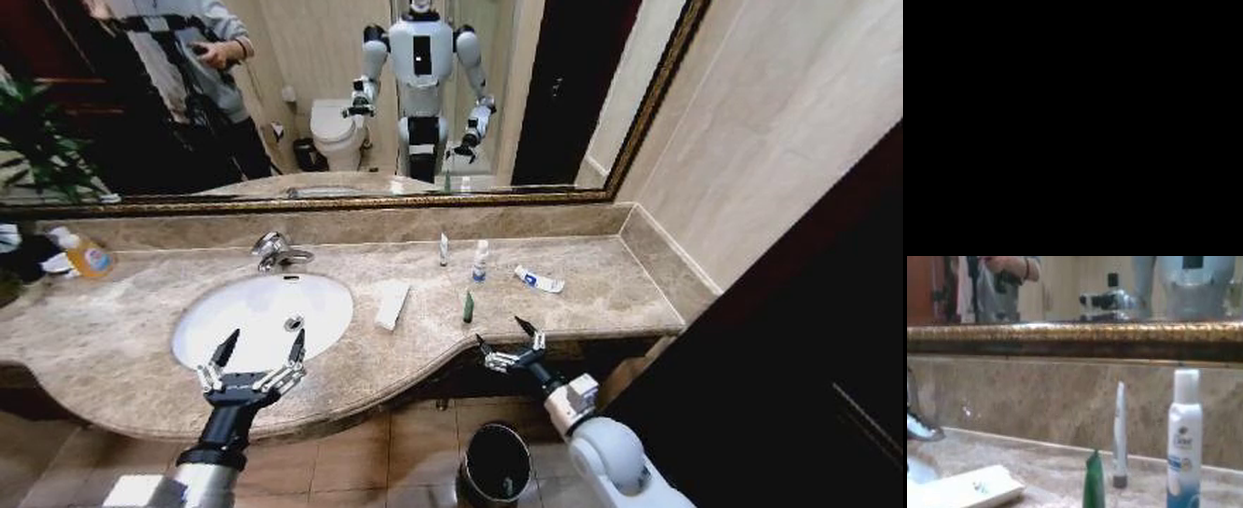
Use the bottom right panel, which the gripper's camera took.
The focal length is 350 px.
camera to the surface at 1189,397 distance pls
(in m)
0.390 meters
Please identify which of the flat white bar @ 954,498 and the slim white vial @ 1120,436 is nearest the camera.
the flat white bar
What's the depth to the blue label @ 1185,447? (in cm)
38.8 centimeters
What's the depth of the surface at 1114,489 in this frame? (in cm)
50.2 centimeters
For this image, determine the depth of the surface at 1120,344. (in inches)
24.1 inches
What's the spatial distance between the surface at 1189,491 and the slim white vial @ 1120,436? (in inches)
5.1 inches
